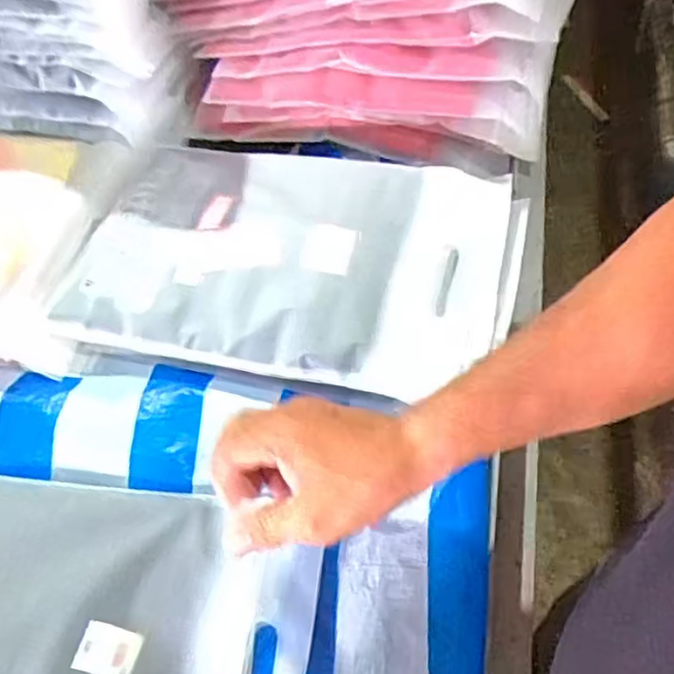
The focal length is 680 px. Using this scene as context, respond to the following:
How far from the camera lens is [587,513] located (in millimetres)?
1331

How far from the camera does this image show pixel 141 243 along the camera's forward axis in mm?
614

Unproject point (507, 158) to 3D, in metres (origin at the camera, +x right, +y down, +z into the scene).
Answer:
(0.177, -0.185, 0.699)

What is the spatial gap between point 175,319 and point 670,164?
192.8cm

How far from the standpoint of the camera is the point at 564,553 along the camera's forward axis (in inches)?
52.10

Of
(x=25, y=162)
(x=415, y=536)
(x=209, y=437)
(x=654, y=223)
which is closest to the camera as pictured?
(x=654, y=223)

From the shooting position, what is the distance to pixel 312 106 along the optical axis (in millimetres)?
694

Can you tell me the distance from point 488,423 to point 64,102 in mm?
529

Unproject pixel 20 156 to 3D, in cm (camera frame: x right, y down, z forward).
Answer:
(-30.1, -17.2, 64.4)

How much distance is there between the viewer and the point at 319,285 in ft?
1.837

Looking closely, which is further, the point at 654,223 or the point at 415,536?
the point at 415,536

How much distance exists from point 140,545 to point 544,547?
1.028 metres

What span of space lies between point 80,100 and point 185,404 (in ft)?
1.063

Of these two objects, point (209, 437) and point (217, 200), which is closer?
point (209, 437)

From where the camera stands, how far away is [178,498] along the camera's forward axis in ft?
1.660

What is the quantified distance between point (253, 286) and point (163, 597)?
25.3cm

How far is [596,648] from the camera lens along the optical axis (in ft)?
0.923

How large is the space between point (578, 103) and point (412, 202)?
1613 millimetres

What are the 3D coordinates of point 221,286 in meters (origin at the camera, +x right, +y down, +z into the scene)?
(-0.100, -0.043, 0.581)

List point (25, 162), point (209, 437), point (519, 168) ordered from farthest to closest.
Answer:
point (519, 168)
point (25, 162)
point (209, 437)

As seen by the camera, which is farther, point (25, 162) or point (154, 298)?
point (25, 162)

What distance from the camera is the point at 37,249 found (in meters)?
0.609

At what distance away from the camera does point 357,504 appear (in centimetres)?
38.3
